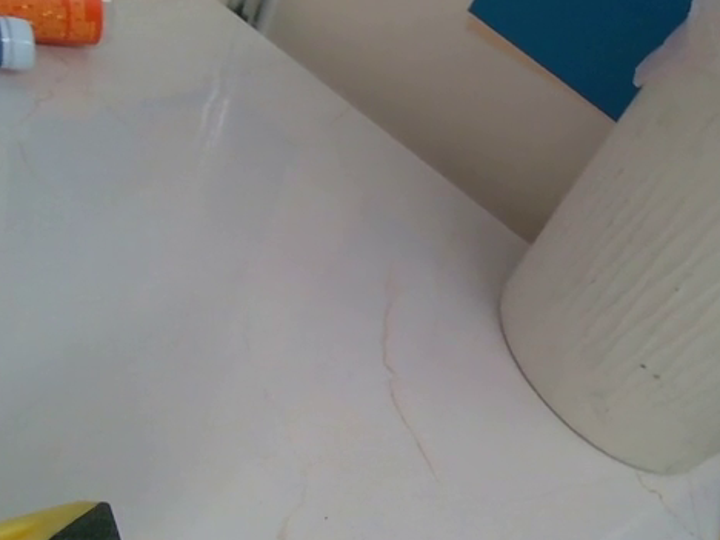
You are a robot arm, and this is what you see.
(1) distance from the bin at <700, 291> to the surface at <699, 351>?
Solution: Around 4.1 centimetres
(2) Give the depth of the surface at <317, 60> relative to the camera.
Solution: Around 74.1 centimetres
(3) Work out how far the bin at <700, 291> is from the camera's viewpoint.
Solution: Around 33.9 centimetres
(4) Along the viewing direction, how far away is the surface at <699, 351>?
Solution: Around 35.3 centimetres
(5) What's the z-distance of the surface at <591, 526> from the camera?
Solution: Around 36.7 centimetres
(6) Is it more than 20 centimetres from the camera to the surface at <219, 270>? (yes/no)
Solution: Yes
